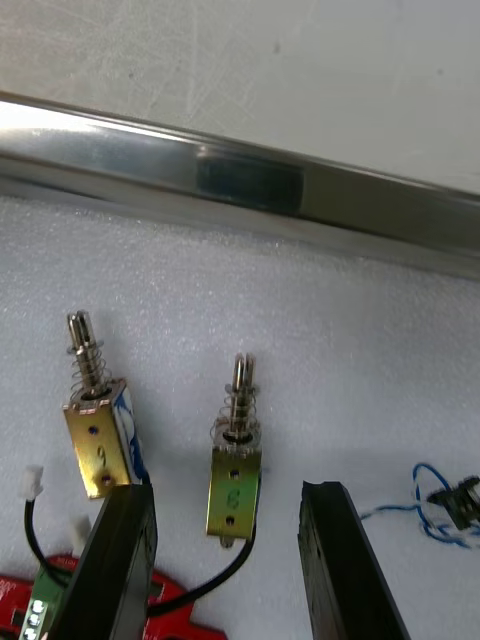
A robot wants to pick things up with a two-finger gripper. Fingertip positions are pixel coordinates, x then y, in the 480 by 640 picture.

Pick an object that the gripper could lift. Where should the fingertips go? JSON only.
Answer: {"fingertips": [[173, 464], [293, 470]]}

